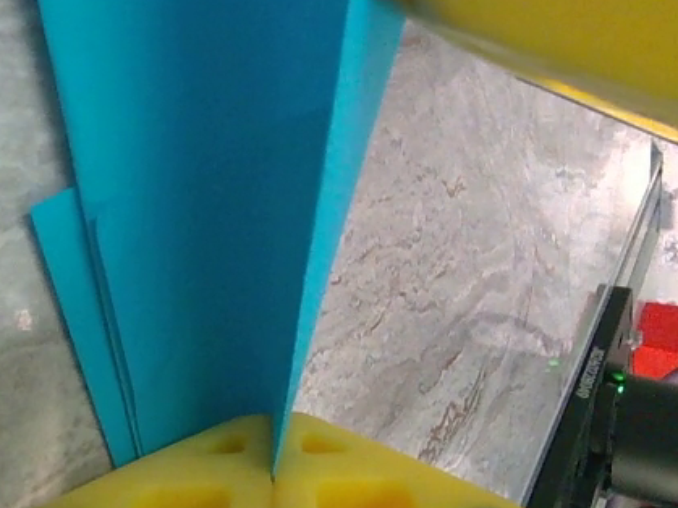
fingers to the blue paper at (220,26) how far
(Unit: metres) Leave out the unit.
0.061
